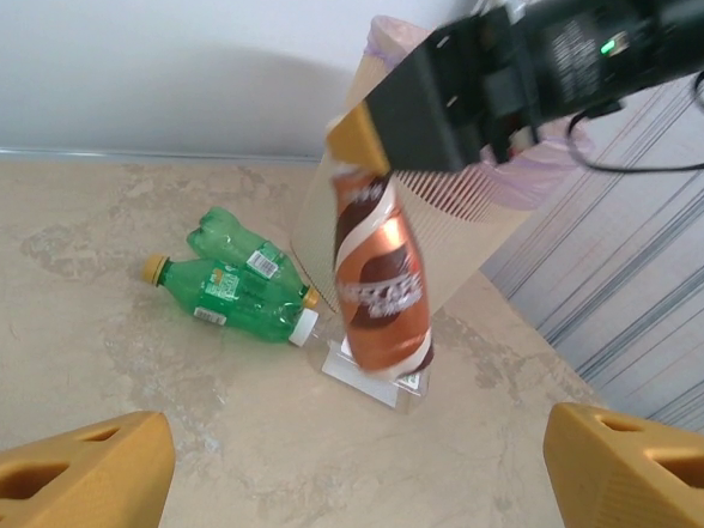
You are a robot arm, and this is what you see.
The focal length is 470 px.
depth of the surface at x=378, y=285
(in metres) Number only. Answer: 0.274
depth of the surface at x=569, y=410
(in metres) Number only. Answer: 0.085
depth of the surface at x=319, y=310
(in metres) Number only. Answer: 0.575
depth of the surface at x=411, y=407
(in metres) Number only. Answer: 0.529
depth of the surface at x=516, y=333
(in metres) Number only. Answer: 0.741
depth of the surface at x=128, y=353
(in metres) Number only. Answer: 0.423
